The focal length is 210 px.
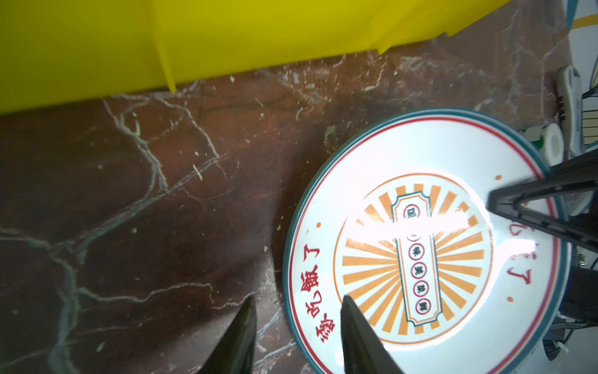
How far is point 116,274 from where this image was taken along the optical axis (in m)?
0.106

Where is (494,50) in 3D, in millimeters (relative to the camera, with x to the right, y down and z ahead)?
(249, -161, 266)

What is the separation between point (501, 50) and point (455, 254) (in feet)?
0.924

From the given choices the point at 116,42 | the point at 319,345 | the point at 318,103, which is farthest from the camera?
the point at 318,103

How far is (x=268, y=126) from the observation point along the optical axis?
141 mm

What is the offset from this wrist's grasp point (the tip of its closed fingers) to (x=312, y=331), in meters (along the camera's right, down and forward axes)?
(0.010, 0.036, 0.040)

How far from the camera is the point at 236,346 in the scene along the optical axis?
6.6cm

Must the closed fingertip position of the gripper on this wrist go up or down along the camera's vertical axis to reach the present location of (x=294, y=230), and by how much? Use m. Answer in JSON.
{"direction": "up", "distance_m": 0.026}

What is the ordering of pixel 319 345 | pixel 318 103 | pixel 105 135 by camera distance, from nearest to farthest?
pixel 105 135 < pixel 319 345 < pixel 318 103

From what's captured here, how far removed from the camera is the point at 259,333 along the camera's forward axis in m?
0.134

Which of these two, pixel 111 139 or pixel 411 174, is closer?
pixel 111 139

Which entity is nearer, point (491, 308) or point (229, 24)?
point (229, 24)

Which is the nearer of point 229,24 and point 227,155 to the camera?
point 229,24

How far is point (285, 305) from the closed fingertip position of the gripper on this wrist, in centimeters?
3.9

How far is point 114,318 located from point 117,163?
7.3 centimetres

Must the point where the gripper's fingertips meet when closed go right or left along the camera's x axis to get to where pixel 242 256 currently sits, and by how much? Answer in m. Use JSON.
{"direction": "left", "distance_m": 0.034}

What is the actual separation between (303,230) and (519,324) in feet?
0.602

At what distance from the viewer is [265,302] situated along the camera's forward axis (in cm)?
13.6

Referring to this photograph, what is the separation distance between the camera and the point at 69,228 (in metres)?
0.099

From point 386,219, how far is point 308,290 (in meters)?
0.072

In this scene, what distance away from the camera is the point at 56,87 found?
8.5cm

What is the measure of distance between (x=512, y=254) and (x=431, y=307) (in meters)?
0.074

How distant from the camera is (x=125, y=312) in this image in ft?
0.351

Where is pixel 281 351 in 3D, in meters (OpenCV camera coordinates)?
(-0.012, 0.103, 0.140)

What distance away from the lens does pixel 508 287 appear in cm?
16.3

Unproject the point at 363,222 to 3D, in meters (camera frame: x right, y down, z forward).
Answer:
(0.045, 0.024, 0.148)

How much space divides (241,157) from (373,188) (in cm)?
9.0
